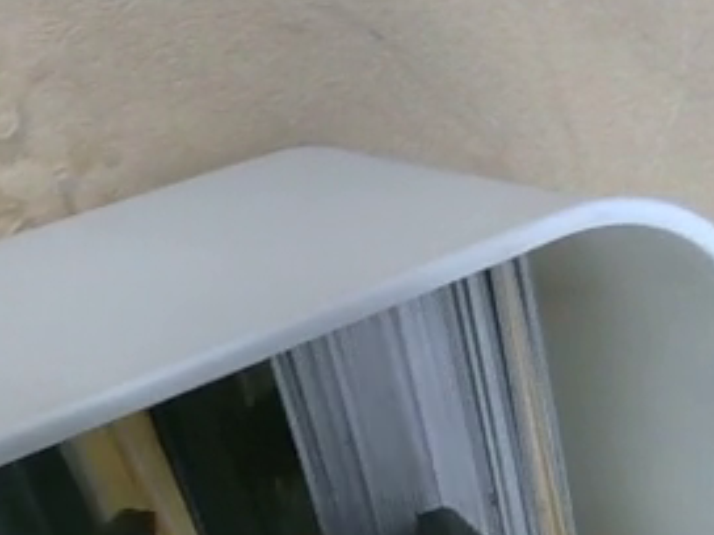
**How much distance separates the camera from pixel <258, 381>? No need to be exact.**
Pixel <258, 381> sits about 5 inches away.

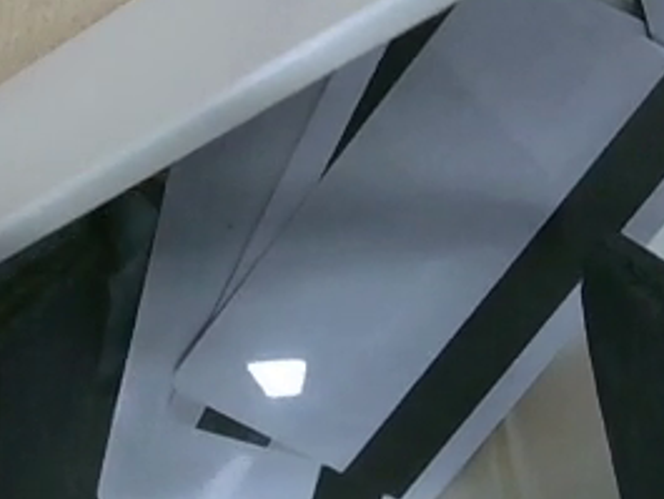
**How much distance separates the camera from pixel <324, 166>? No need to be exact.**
Pixel <324, 166> sits about 6 inches away.

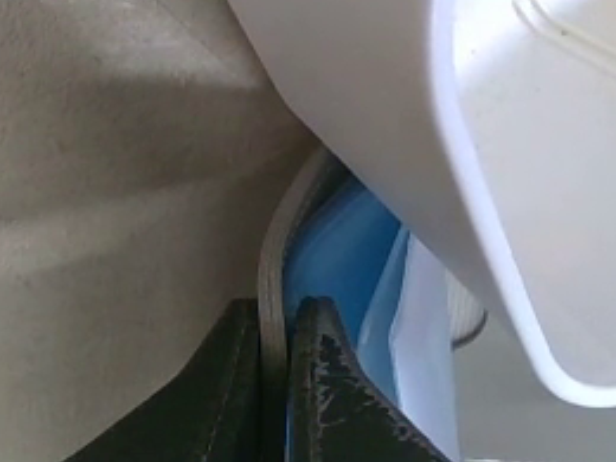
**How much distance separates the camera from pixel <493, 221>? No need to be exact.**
Pixel <493, 221> sits about 4 inches away.

